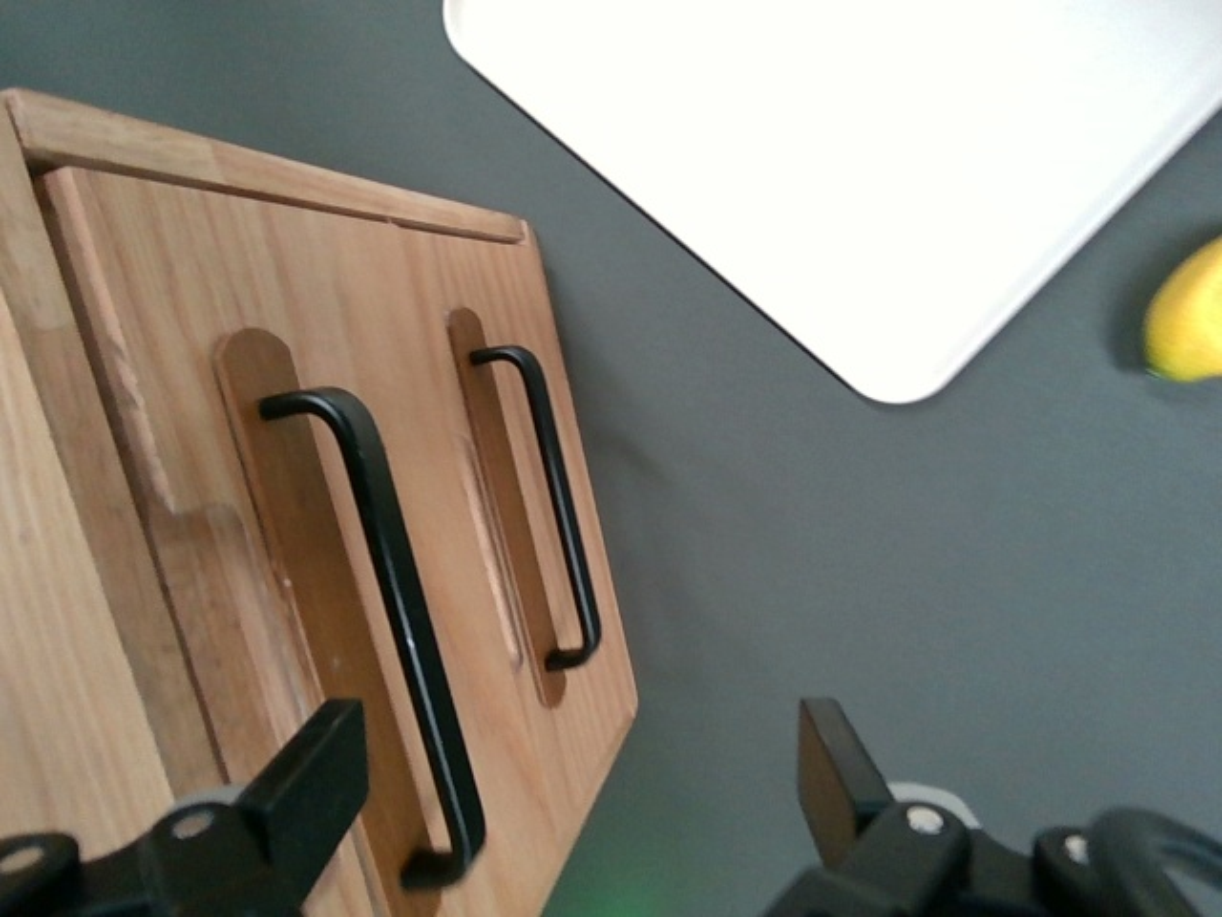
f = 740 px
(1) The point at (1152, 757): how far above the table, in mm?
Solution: Its height is 0 mm.
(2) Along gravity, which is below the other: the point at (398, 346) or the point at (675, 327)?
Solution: It's the point at (675, 327).
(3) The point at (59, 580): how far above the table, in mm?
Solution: Its height is 340 mm.
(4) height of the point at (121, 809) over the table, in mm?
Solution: It's 341 mm up.
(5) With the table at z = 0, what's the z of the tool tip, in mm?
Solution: The tips are 327 mm up.
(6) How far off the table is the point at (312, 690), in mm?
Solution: It's 292 mm up.
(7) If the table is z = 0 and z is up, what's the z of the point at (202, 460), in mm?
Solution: It's 304 mm up.
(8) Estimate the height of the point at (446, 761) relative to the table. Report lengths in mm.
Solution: Its height is 274 mm.
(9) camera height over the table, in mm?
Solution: It's 457 mm up.
